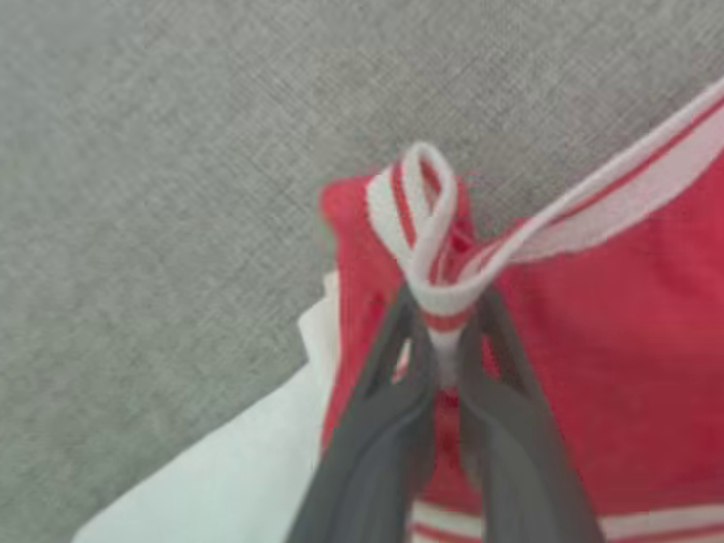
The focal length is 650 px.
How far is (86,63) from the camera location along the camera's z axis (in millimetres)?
175

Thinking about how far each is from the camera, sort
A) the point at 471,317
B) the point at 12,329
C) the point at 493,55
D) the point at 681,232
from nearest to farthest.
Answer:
1. the point at 471,317
2. the point at 681,232
3. the point at 493,55
4. the point at 12,329

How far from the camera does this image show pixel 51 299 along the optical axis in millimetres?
160

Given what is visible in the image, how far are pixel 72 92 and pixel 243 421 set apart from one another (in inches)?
3.79

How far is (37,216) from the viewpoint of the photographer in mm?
167

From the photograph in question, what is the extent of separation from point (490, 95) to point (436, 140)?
16mm

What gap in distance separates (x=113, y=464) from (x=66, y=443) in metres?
0.013

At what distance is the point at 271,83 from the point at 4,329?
0.083 meters

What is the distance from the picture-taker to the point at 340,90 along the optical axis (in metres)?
0.149

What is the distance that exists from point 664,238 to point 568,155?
0.027m

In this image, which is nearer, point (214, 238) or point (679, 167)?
point (679, 167)

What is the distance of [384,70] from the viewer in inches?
5.79

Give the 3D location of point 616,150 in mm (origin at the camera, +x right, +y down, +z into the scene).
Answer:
(53, -25, 127)

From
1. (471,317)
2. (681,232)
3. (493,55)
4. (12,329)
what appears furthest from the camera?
(12,329)

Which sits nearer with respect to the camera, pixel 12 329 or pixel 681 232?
pixel 681 232

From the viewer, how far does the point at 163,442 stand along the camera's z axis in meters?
0.144

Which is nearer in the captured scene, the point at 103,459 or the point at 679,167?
the point at 679,167

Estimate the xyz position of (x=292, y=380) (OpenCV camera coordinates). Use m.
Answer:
(-0.014, 0.022, 0.137)

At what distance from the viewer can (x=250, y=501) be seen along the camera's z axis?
0.132m

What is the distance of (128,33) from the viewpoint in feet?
0.566

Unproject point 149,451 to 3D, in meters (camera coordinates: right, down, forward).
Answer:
(-0.044, 0.038, 0.144)

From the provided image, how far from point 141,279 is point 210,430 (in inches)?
1.50

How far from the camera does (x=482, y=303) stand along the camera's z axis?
0.096 meters
